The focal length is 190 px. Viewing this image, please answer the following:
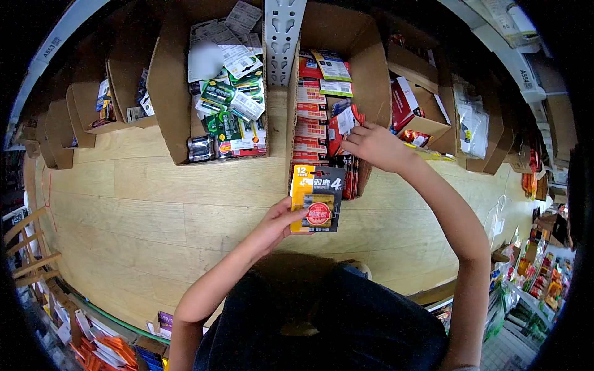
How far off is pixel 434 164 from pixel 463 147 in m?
0.134

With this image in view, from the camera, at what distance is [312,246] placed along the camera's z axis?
0.493 meters

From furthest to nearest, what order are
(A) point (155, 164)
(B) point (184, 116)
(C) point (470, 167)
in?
(C) point (470, 167) → (A) point (155, 164) → (B) point (184, 116)

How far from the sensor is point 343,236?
1.639 feet

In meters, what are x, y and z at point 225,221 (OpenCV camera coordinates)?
(-0.169, 0.074, 0.460)

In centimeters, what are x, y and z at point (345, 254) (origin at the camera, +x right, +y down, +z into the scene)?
(15.2, 17.6, 51.1)

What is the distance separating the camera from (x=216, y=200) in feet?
1.495

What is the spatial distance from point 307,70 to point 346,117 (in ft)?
0.532

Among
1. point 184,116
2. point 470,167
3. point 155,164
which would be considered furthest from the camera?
point 470,167

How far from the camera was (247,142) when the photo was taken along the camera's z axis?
40.3 centimetres

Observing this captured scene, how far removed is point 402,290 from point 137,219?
0.952 metres

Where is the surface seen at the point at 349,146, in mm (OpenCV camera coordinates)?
(94, -76, 299)

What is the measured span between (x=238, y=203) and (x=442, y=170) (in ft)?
2.298

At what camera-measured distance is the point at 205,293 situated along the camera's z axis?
25.4 cm

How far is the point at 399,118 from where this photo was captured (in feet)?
1.307

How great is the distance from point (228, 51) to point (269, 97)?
6.40 inches

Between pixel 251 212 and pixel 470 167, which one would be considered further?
pixel 470 167

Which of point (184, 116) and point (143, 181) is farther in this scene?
point (143, 181)

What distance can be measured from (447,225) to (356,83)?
36.8cm

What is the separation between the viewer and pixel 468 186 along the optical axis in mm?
546

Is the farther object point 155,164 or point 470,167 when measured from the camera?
point 470,167

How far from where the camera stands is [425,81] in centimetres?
37.9

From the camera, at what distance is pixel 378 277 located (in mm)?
542
